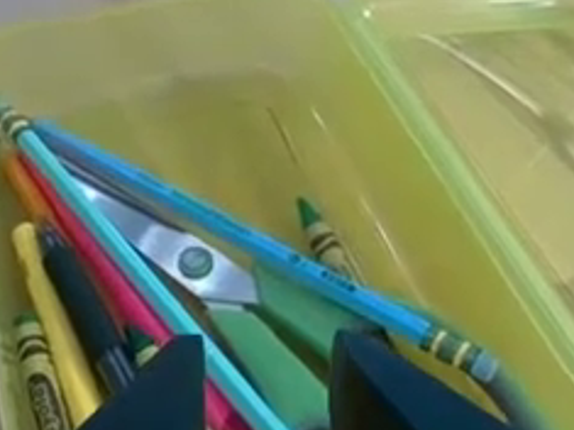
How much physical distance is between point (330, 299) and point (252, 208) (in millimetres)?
51

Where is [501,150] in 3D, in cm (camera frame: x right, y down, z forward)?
(7.7, -2.3, 30.2)

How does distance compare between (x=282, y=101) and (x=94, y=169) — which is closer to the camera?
(x=94, y=169)

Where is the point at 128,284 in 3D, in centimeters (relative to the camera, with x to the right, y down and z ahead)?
(-4.8, 2.1, 23.2)

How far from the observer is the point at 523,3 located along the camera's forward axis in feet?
1.138

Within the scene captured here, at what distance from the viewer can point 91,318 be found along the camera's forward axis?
0.221 metres

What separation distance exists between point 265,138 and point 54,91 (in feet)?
0.266

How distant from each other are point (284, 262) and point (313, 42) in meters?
0.099

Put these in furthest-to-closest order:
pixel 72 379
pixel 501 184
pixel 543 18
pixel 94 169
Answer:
pixel 543 18, pixel 501 184, pixel 94 169, pixel 72 379

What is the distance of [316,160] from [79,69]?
0.309 feet

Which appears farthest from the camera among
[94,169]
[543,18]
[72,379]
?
[543,18]

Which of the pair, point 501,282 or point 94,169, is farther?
point 94,169

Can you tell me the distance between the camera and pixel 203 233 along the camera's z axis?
0.255 metres

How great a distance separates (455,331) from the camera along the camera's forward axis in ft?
0.793

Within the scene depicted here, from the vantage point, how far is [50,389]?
21.0 cm

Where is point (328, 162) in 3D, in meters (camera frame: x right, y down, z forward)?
(0.014, -0.018, 0.287)

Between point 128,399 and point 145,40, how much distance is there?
0.230 metres

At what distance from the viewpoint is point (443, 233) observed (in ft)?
0.804

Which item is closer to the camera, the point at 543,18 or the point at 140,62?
the point at 140,62

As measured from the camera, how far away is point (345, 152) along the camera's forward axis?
288mm

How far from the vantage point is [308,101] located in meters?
0.304

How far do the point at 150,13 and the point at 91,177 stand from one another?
0.214 feet

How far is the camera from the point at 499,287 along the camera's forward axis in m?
0.226
